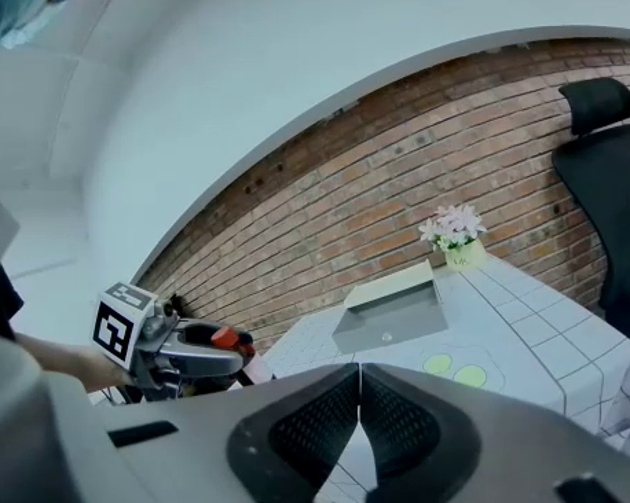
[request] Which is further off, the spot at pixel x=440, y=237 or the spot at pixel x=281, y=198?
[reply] spot at pixel x=281, y=198
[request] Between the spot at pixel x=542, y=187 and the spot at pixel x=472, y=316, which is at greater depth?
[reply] spot at pixel x=542, y=187
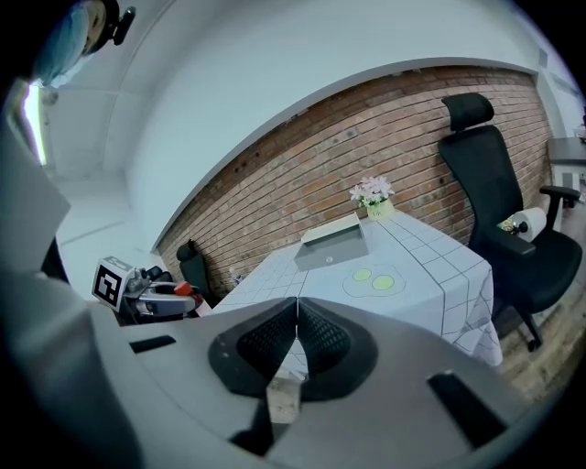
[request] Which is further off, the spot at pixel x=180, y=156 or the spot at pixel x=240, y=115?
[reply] spot at pixel x=180, y=156
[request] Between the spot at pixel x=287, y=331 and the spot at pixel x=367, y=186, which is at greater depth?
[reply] spot at pixel x=367, y=186
